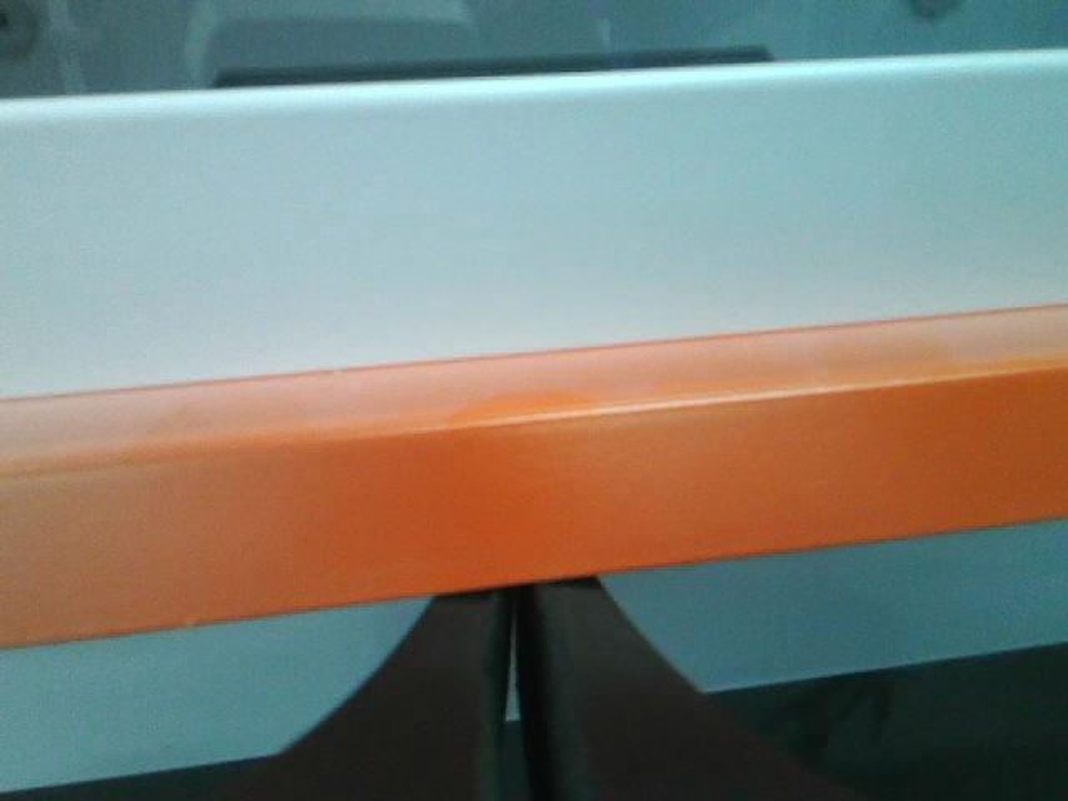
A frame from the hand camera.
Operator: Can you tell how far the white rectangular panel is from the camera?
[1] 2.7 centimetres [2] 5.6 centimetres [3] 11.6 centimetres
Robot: 3
